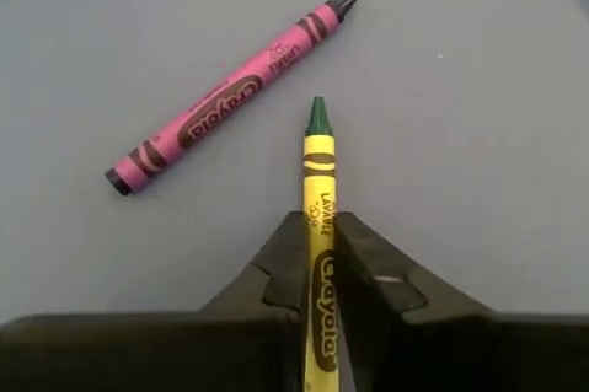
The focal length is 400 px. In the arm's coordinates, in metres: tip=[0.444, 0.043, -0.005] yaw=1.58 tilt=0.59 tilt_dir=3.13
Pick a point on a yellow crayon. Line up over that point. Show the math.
Yellow crayon: at (320, 165)
Going straight down, the gripper lands at: (325, 237)
Offset right in the image: about -0.002 m
Offset up in the image: about 0.018 m
Image right, in the arm's axes = (cos(yaw), sin(yaw)) = (cos(1.58), sin(1.58)) = (-0.009, 1.000)
Image up, in the arm's axes = (-sin(yaw), cos(yaw)) = (-1.000, -0.009)
Move = offset right * image right + offset up * image up = -0.002 * (-0.009, 1.000) + 0.018 * (-1.000, -0.009) = (-0.018, -0.002) m
New position = tip + move = (0.444, 0.043) + (-0.018, -0.002) = (0.426, 0.041) m
Length of the move = sqrt((-0.018)^2 + (-0.002)^2) = 0.018 m
Lined up before moving (within 0.02 m)? 0.018 < 0.02, so yes
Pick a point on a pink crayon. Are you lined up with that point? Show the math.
Pink crayon: at (230, 95)
Going straight down, the gripper lands at: (325, 237)
Offset right in the image: about -0.026 m
Offset up in the image: about 0.037 m
Image right, in the arm's axes = (cos(yaw), sin(yaw)) = (cos(1.58), sin(1.58)) = (-0.009, 1.000)
Image up, in the arm's axes = (-sin(yaw), cos(yaw)) = (-1.000, -0.009)
Move = offset right * image right + offset up * image up = -0.026 * (-0.009, 1.000) + 0.037 * (-1.000, -0.009) = (-0.037, -0.026) m
New position = tip + move = (0.444, 0.043) + (-0.037, -0.026) = (0.407, 0.017) m
Length of the move = sqrt((-0.037)^2 + (-0.026)^2) = 0.045 m
Lined up (within 0.02 m)? 0.045 >= 0.02, so no
